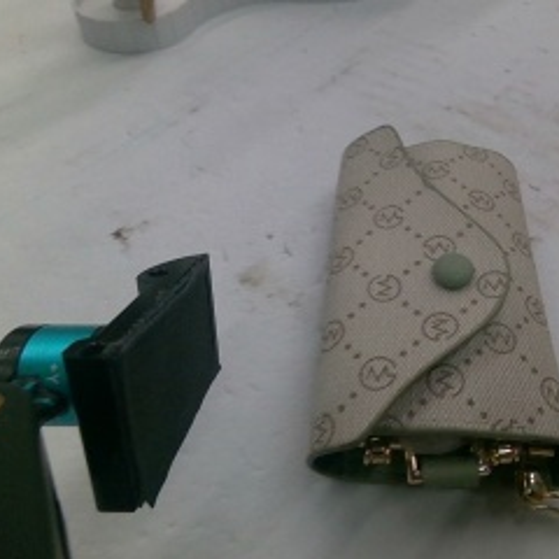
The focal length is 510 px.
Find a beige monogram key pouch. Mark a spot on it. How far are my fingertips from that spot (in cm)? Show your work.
Where the fingertips would meet: at (397, 313), depth: about 11.4 cm
Beige monogram key pouch: at (441, 413), depth: about 11.2 cm
Forward = object depth - fingertip depth = 11.2 - 11.4 = -0.2 cm
Right of the fingertips: about 1.0 cm
Down from the fingertips: about 2.2 cm
Distance = sqrt(forward^2 + right^2 + down^2) = sqrt((-0.2)^2 + 1.0^2 + 2.2^2) = 2.4 cm
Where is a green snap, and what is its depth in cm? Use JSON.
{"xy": [450, 266], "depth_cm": 12.8}
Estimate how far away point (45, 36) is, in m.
0.258
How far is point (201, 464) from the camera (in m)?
0.129
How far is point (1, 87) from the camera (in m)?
0.229
